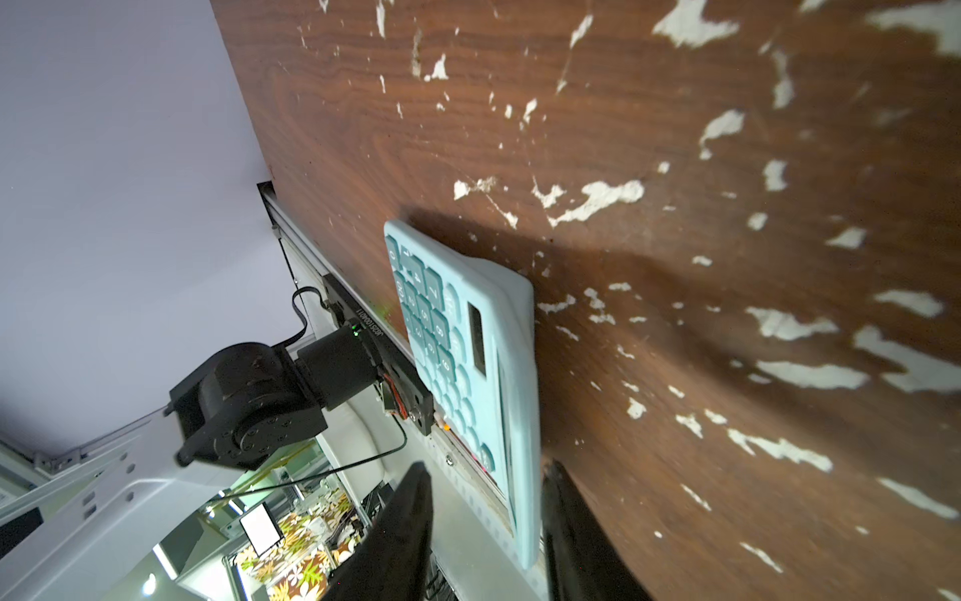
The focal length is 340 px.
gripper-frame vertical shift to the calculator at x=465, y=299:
28 mm up
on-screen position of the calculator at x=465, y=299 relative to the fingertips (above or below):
above
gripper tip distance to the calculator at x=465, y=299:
61 mm
